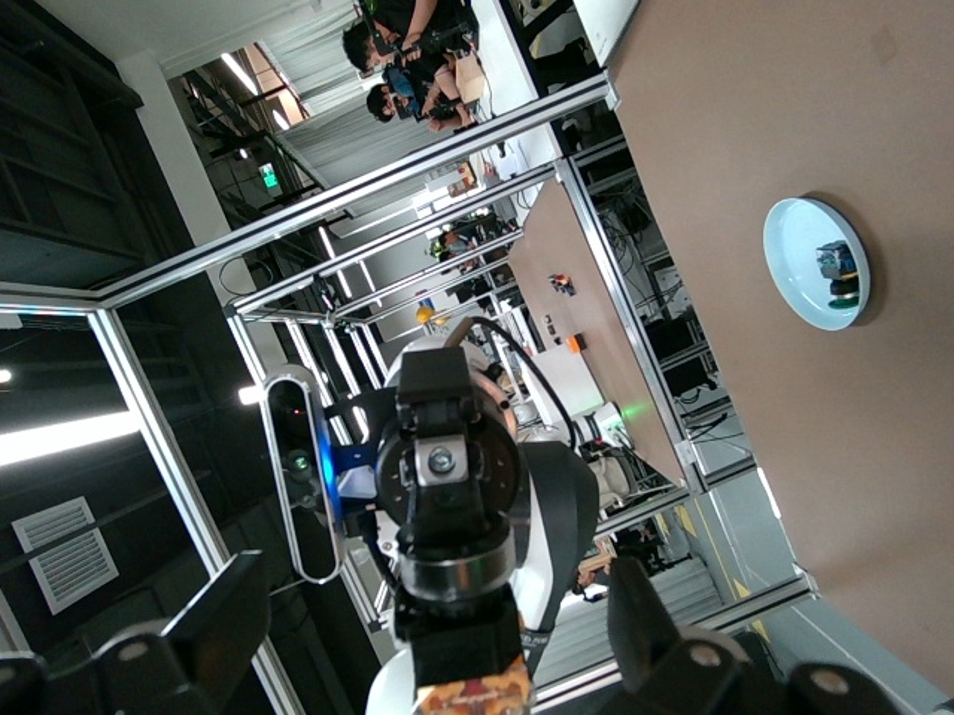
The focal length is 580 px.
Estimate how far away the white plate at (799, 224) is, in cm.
74.6
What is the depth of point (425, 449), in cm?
20.0
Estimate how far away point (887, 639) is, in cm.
100.2
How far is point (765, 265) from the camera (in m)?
0.892
